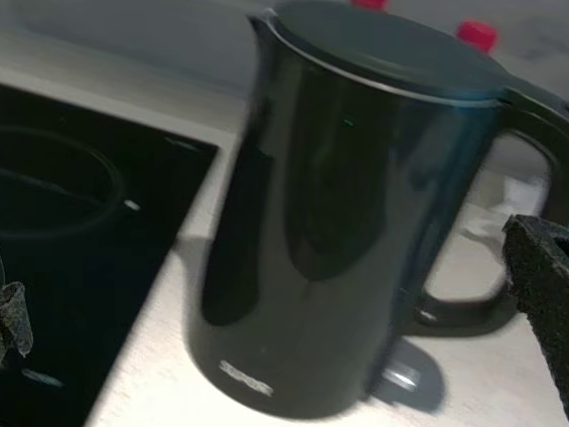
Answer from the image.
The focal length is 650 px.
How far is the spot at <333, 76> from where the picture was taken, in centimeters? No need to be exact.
approximately 32cm

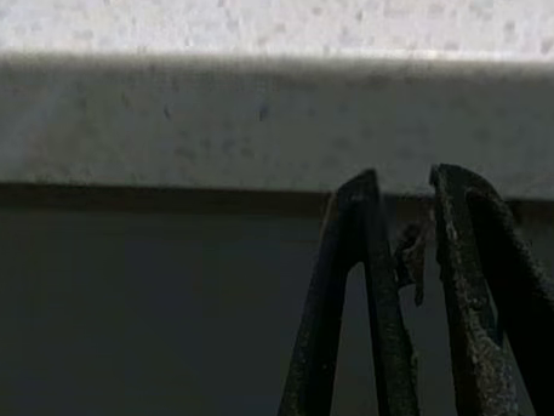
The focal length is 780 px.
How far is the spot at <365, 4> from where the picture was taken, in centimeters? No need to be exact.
approximately 19cm

